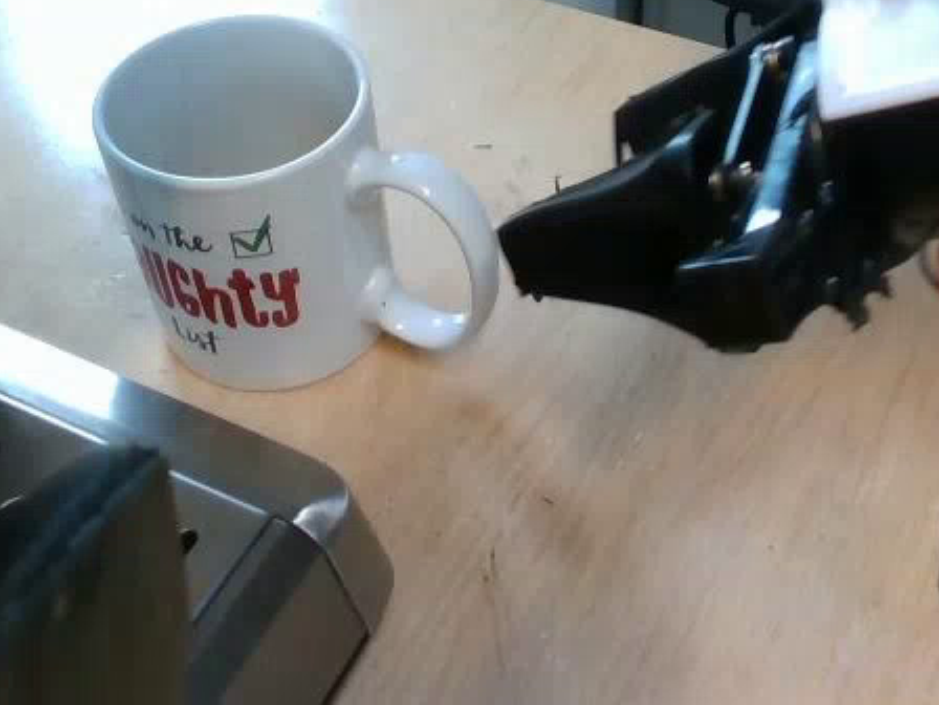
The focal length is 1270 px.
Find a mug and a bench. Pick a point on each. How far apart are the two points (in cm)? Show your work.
Mug: pixel (237, 202), depth ≈ 35.1 cm
Bench: pixel (680, 496), depth ≈ 38.5 cm
Difference in the image plane ≈ 15.4 cm
Depth difference = 38.5 - 35.1 = 3.4 cm
Distance = √(difference in the image plane² + depth difference²) = √(15.4² + 3.4²) = 15.8 cm
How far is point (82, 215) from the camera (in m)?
0.474
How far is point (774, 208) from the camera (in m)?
0.263
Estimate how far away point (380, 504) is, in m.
0.383
